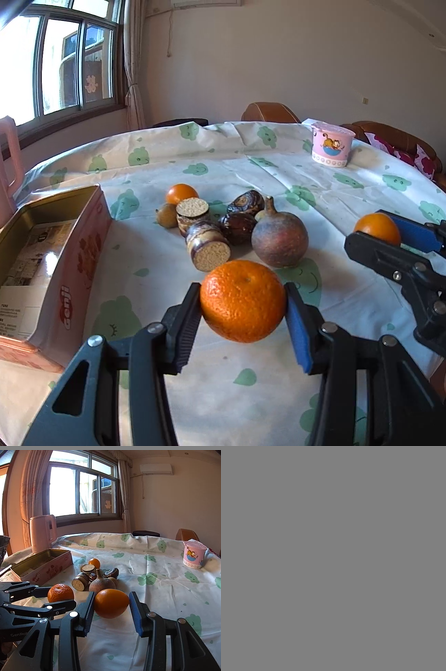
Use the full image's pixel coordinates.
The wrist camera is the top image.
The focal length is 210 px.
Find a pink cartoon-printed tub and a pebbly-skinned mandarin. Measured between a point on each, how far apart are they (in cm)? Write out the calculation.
Pink cartoon-printed tub: pixel (332, 148), depth ~ 38.6 cm
Pebbly-skinned mandarin: pixel (243, 300), depth ~ 9.1 cm
Difference across the image ~ 28.5 cm
Depth difference = 38.6 - 9.1 = 29.5 cm
Straight-line distance = sqrt(difference across the image**2 + depth difference**2) = sqrt(28.5**2 + 29.5**2) = 41.0 cm
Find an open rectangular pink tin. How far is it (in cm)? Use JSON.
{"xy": [87, 247], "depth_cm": 15.1}
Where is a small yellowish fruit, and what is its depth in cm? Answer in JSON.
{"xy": [167, 215], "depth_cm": 20.2}
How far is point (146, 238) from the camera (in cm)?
19.7
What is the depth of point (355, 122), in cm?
218.7
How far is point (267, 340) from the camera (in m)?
0.12
